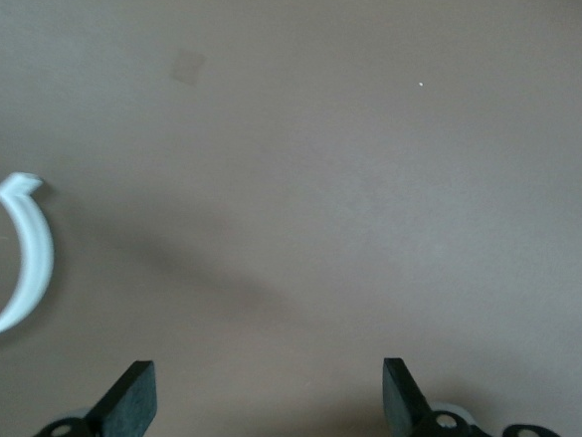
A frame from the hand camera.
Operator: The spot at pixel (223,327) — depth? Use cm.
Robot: Roughly 35.7 centimetres.
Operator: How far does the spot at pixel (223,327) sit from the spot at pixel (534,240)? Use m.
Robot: Roughly 0.313 metres.
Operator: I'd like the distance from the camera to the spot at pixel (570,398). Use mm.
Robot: Roughly 384 millimetres.
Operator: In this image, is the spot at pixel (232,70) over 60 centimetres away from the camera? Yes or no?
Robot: No.
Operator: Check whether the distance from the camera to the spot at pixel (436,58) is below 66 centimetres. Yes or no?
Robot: Yes.
